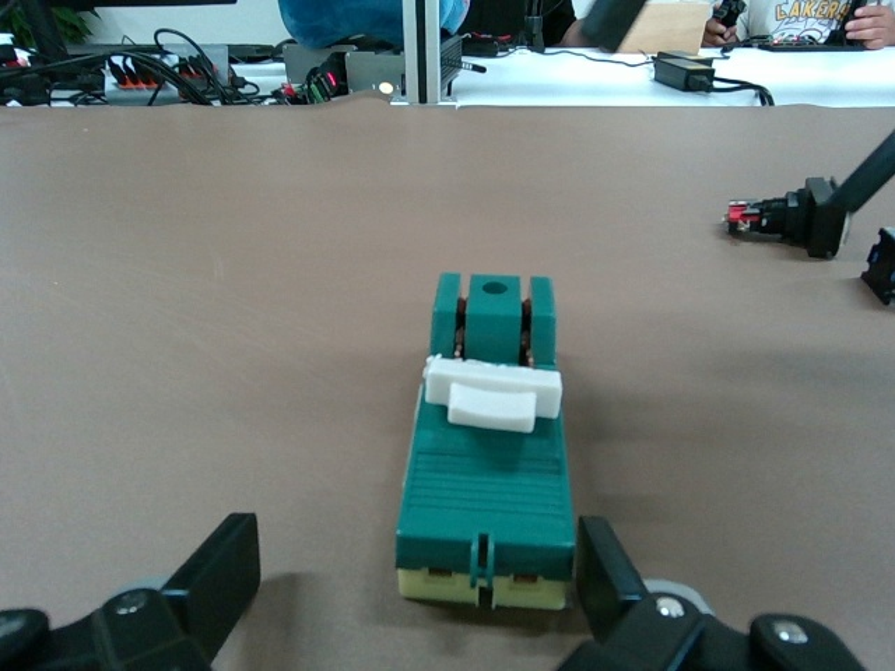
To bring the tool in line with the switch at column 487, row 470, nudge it right.
